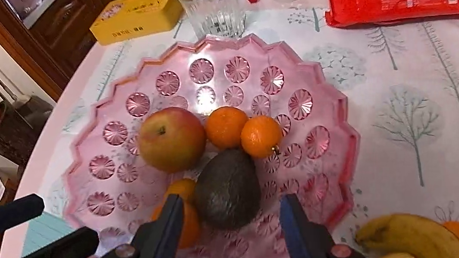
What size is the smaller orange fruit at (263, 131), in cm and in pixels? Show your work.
Actual span ≈ 3.8 cm
Edges: (249, 154), (272, 118)
Span in pixels = √((272 − 249)² + (154 − 118)²) = 43 px
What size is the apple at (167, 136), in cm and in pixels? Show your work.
Actual span ≈ 6.6 cm
Edges: (142, 124), (202, 154)
Span in pixels = √((202 − 142)² + (154 − 124)²) = 67 px
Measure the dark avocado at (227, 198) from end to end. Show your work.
Actual span ≈ 6.9 cm
Edges: (227, 149), (227, 229)
Span in pixels = 229 − 149 = 80 px
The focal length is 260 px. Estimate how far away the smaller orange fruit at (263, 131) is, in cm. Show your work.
Distance from the camera = focal length × actual span / span in pixels = 260 × 3.8 / 43 = 23.0 cm
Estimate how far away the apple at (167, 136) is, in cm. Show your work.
Distance from the camera = focal length × actual span / span in pixels = 260 × 6.6 / 67 = 25.6 cm
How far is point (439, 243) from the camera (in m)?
0.14
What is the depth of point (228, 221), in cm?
19.9
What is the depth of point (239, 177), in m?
0.21
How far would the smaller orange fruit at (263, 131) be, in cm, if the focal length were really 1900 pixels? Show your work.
Distance from the camera = focal length × actual span / span in pixels = 1900 × 3.8 / 43 = 167.9 cm
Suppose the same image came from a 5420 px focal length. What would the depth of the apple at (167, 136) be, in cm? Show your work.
Distance from the camera = focal length × actual span / span in pixels = 5420 × 6.6 / 67 = 533.9 cm
